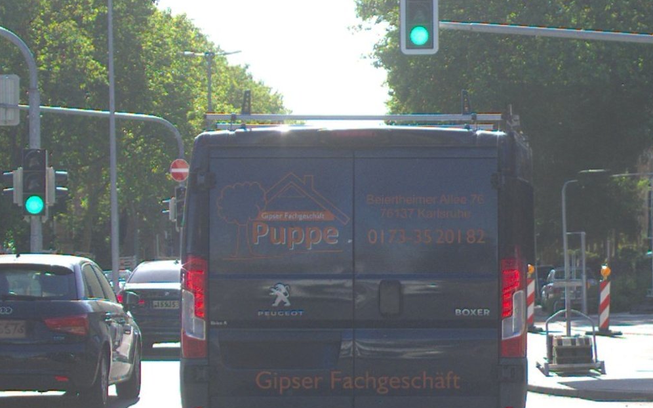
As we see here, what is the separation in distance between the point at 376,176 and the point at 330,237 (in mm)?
430

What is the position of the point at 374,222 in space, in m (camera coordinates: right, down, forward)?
(0.27, 0.10, 12.67)

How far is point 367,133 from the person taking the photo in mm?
13910

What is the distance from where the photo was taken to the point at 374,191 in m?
12.7

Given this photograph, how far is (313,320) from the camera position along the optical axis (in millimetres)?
12619

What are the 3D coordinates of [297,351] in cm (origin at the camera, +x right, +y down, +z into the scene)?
(-16, 83, 1268)

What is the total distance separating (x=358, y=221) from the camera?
12695mm

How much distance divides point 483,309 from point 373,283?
2.10ft

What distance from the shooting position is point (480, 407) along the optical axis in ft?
41.4

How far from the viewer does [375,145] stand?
1260cm

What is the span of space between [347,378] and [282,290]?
2.01ft

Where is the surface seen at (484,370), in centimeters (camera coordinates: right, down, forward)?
(89, 93, 1262)

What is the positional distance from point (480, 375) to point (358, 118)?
1.65 meters

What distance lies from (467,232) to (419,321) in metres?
0.56

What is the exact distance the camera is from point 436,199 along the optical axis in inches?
498

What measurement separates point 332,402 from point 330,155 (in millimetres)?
1379

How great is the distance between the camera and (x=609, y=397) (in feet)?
73.4

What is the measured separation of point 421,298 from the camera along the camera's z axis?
12587mm
